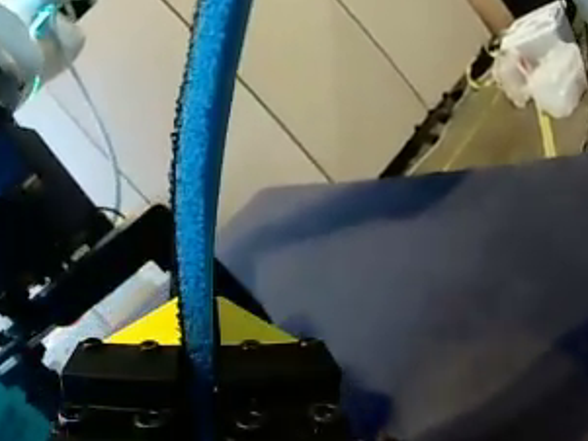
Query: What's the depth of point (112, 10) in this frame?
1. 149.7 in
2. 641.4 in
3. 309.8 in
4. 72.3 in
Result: 4
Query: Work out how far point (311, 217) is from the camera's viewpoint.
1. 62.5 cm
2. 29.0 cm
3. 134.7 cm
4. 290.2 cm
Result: 1
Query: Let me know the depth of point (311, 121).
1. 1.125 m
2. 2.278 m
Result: 2
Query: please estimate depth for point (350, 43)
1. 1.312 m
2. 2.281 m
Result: 2
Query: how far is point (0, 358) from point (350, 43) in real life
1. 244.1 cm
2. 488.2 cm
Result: 1
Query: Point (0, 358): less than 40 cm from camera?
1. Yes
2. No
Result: 1
